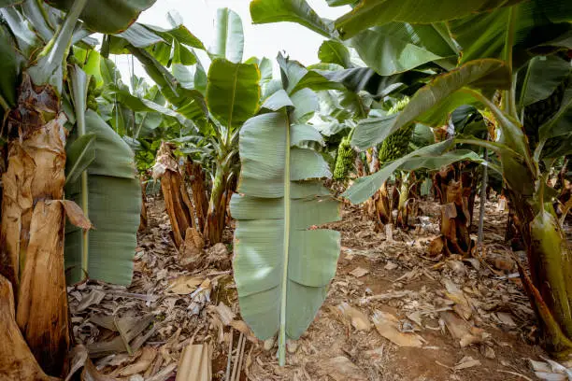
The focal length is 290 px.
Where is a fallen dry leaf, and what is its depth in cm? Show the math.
Pixel: (393, 331)
Edges: (373, 316), (419, 347)
Size in pixels = √((419 - 373)² + (347 - 316)²) = 55 px
True size ≈ 34.7 cm
Depth = focal length · true size / size in pixels = 290 · 34.7 / 55 = 183.0 cm
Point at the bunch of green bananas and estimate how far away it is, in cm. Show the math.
Pixel: (543, 111)
Edges: (526, 134), (569, 77)
Size in pixels = √((569 - 526)² + (134 - 77)²) = 71 px
True size ≈ 47.6 cm
Depth = focal length · true size / size in pixels = 290 · 47.6 / 71 = 194.4 cm
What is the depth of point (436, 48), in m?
1.882
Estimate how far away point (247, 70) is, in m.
2.165
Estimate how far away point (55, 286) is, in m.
1.270
